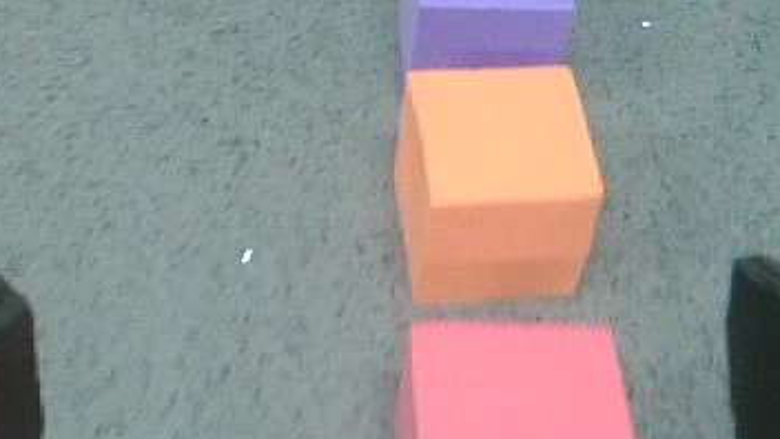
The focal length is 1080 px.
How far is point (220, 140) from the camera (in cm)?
43.1
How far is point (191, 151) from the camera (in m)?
0.43
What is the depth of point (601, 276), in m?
0.40
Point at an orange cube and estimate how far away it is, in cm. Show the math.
Position in the image: (497, 167)
Edges: (491, 68), (506, 296)
Size in pixels = sqrt((506 - 491)^2 + (296 - 68)^2) = 228 px
True size: about 8.0 cm
Depth = focal length * true size / size in pixels = 1080 * 8.0 / 228 = 37.9 cm
